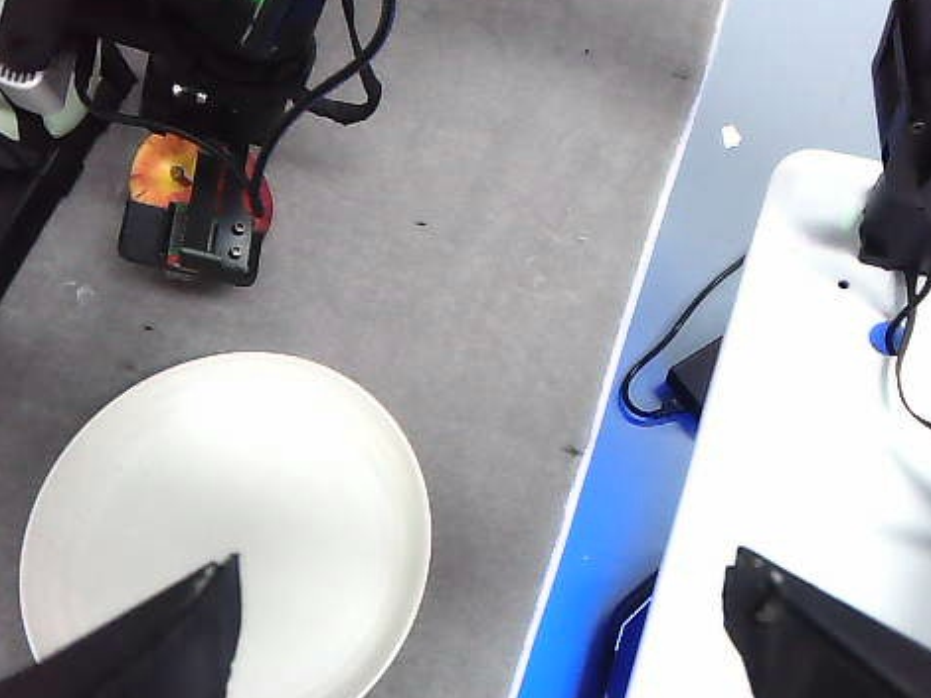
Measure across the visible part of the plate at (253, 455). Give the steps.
Actual span ≈ 19.8 cm
Opposite edges: (72, 441), (398, 650)
Span in the image = √((398 − 72)² + (650 − 441)²) = 387 px
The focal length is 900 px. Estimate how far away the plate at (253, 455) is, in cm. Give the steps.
Depth = focal length × actual span ÷ span in the image = 900 × 19.8 ÷ 387 = 46.0 cm
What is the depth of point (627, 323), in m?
0.489
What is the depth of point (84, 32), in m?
0.381
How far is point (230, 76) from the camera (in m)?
0.407
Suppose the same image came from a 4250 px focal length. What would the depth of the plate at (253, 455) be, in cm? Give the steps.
Depth = focal length × actual span ÷ span in the image = 4250 × 19.8 ÷ 387 = 217.4 cm
